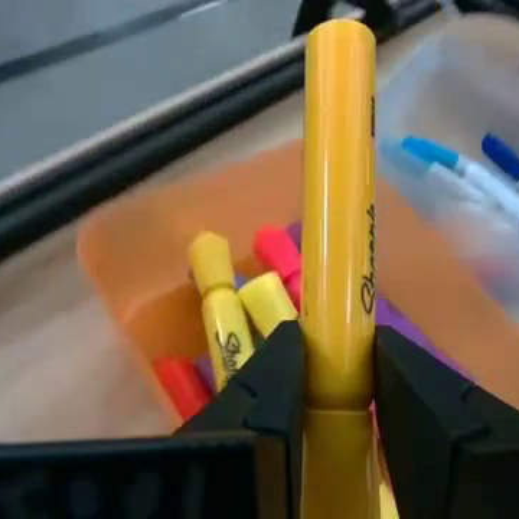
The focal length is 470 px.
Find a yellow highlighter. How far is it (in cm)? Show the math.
Location: (263, 296)
Edges: (248, 314), (288, 293)
Size in the image = √((288 - 248)² + (314 - 293)²) = 45 px
True size ≈ 1.8 cm
Depth = focal length · true size / size in the image = 470 · 1.8 / 45 = 18.8 cm
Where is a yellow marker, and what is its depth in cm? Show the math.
Location: (231, 348)
Edges: (202, 313), (241, 304)
Size in the image = √((241 - 202)² + (313 - 304)²) = 40 px
True size ≈ 1.6 cm
Depth = focal length · true size / size in the image = 470 · 1.6 / 40 = 18.8 cm
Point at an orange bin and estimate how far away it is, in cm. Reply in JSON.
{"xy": [241, 196], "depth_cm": 21.7}
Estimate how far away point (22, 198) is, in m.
0.213
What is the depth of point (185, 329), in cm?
21.3
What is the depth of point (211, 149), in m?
0.279
